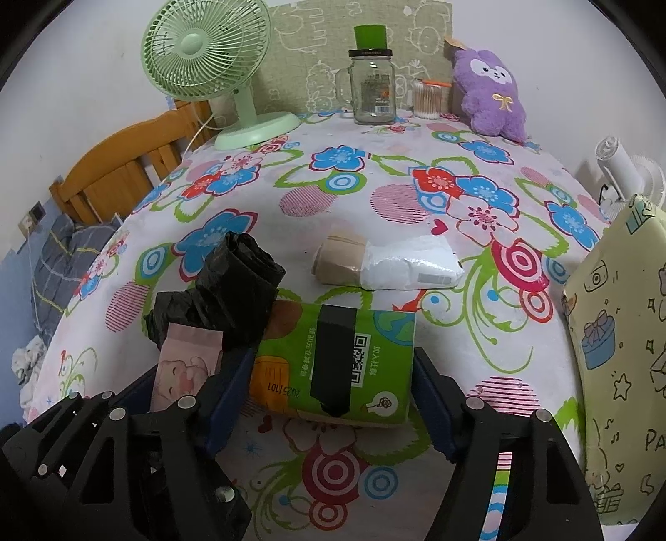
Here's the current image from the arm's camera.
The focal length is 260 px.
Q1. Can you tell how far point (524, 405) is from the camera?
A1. about 0.096 m

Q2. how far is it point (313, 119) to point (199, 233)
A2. about 0.361 m

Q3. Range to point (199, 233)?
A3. about 0.223 m

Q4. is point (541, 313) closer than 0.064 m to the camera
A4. no

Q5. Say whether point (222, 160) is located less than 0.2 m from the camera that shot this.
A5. no

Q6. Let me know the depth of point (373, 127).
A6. about 0.364 m

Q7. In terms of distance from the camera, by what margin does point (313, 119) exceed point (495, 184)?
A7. about 0.208 m

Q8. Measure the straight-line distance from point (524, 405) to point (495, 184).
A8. about 0.233 m

